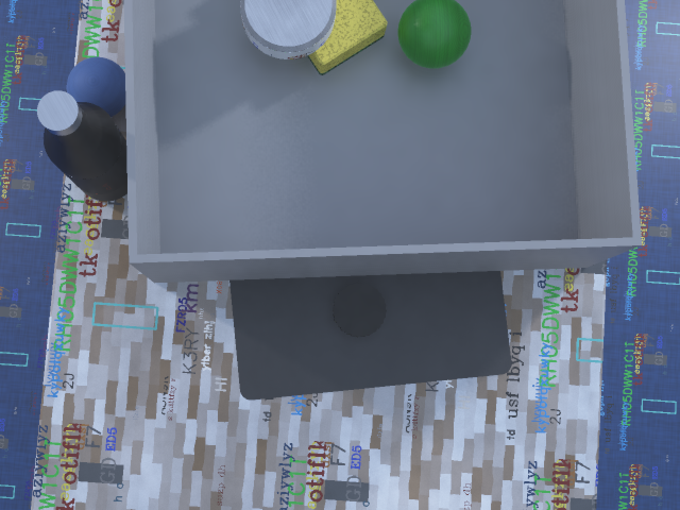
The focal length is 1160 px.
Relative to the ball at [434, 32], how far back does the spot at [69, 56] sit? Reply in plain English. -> Something like 68.7 cm.
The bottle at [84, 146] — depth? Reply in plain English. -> Close to 89.9 cm.
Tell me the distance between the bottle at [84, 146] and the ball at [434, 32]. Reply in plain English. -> Close to 33.2 cm.
